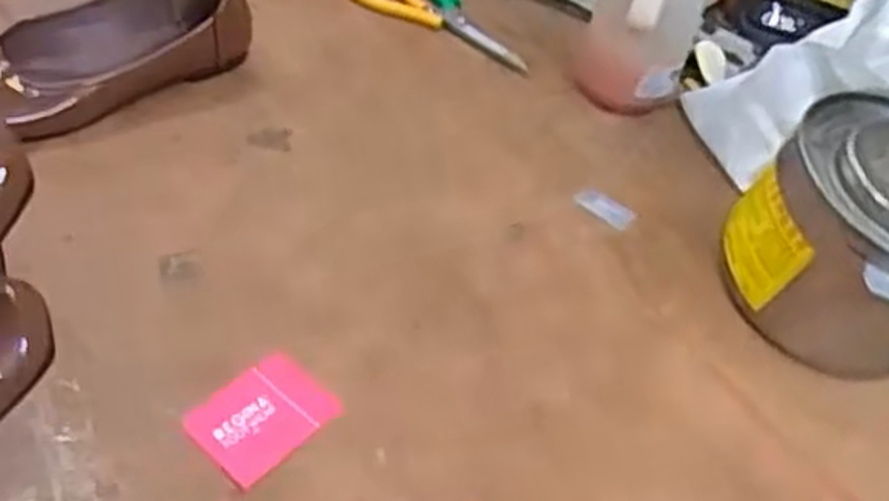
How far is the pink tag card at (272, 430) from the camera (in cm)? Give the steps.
Edges: (209, 458), (311, 374)
Actual span ≈ 6.9 cm
Span in pixels = √((311 - 209)² + (458 - 374)²) = 132 px
Focal length ≈ 1020 px
Distance = focal length × actual span / span in pixels = 1020 × 6.9 / 132 = 53.3 cm
